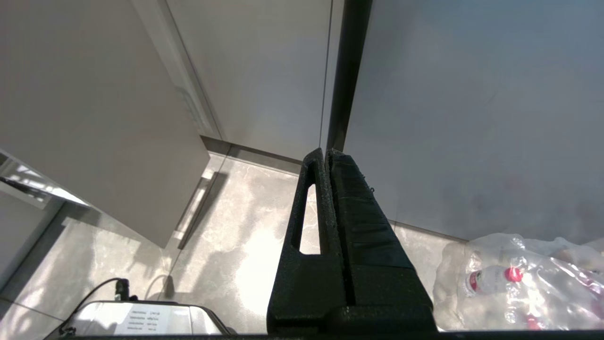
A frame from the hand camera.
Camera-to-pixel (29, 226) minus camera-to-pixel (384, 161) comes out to 17.1 centimeters.
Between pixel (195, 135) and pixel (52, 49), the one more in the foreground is pixel (52, 49).
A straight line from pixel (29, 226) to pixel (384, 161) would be 91.2 centimeters long.
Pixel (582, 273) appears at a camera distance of 67.4 centimeters.
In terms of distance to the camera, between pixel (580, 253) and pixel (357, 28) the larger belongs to pixel (580, 253).
